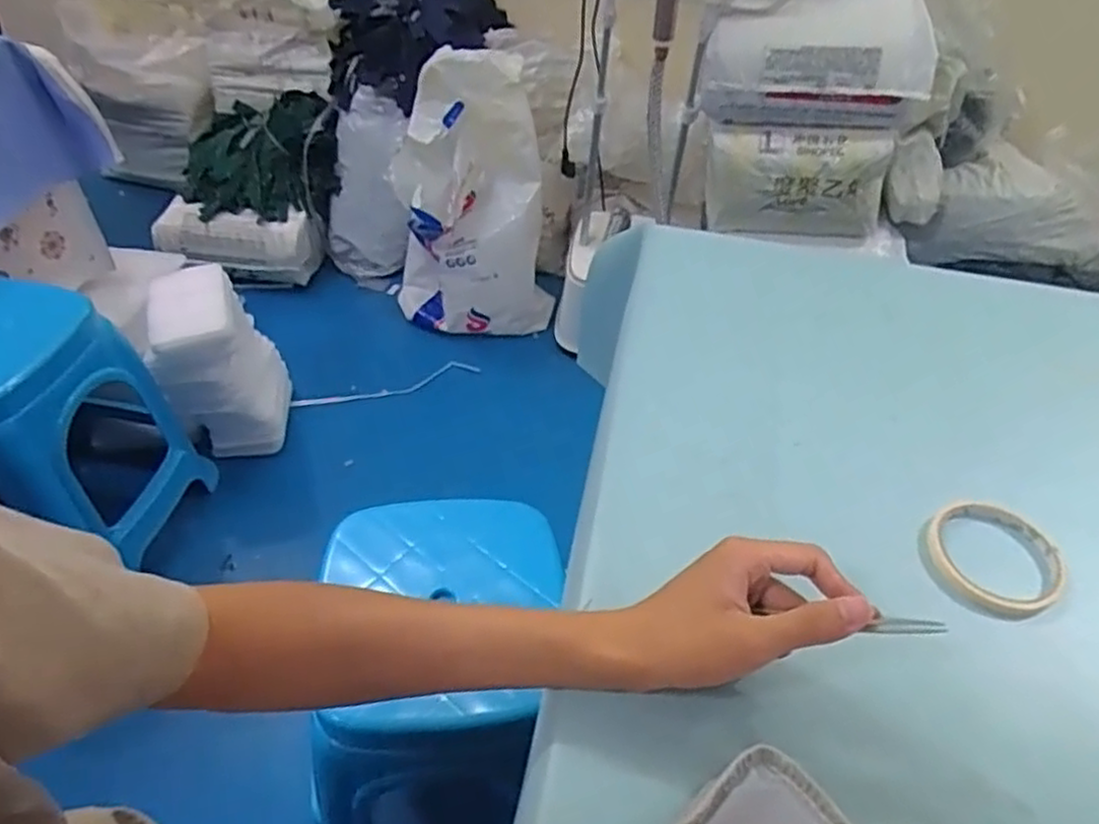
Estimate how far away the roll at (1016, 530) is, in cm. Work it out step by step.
Edge pixels: (922, 558), (1063, 559)
True size ≈ 9.9 cm
Size in pixels = √((1063 − 922)² + (559 − 558)²) = 141 px
Focal length ≈ 730 px
Distance = focal length × true size ÷ size in pixels = 730 × 9.9 ÷ 141 = 51.3 cm
